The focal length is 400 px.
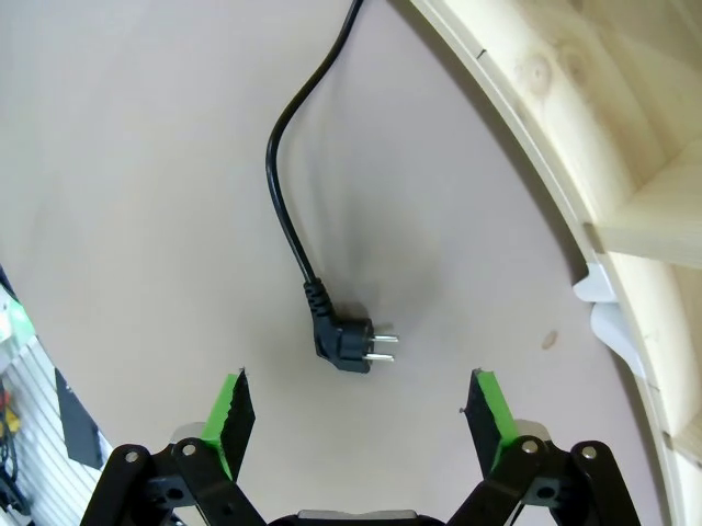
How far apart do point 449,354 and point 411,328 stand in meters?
0.03

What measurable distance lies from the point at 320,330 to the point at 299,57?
18.6cm

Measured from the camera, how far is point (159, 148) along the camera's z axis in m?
0.26

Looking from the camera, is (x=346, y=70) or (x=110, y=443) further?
(x=110, y=443)

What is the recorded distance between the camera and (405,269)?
267mm

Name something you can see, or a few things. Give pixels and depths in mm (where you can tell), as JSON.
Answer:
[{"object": "wooden shelf", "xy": [614, 164], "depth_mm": 185}, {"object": "cable", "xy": [282, 209]}, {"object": "plug", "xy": [348, 346], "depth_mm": 245}]

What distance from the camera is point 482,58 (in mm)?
189

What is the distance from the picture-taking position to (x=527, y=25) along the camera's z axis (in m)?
0.18

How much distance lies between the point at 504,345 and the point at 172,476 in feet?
0.80

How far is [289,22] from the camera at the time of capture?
9.60 inches

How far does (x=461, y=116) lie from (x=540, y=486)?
23.5 cm

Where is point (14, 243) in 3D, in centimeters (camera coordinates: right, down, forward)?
(-30.3, -2.5, 26.5)

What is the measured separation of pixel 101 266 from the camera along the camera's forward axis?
0.876 ft

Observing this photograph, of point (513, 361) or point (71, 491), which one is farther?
point (71, 491)

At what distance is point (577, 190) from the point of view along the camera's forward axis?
0.19m

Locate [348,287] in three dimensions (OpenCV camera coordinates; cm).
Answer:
(-0.2, 1.1, 26.9)

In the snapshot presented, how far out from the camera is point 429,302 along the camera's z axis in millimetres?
270

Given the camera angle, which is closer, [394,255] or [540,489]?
[540,489]
